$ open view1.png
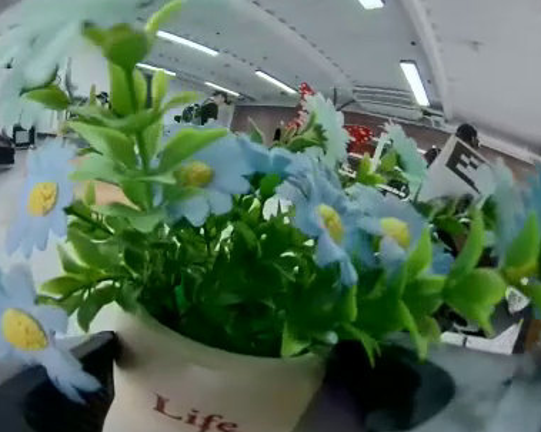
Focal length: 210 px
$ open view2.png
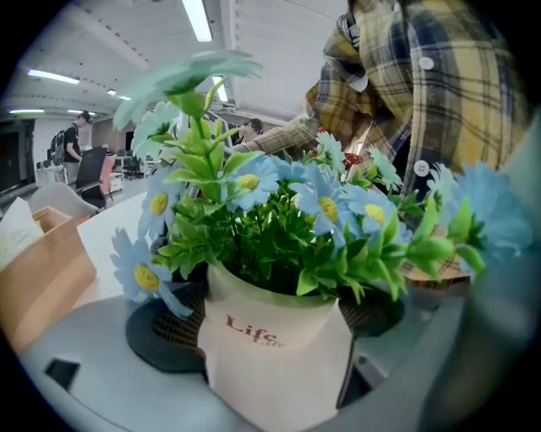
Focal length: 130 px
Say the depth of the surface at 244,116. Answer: Approximately 12 ft.
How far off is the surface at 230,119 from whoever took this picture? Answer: Approximately 12 ft.
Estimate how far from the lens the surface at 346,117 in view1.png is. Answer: Approximately 16 ft.
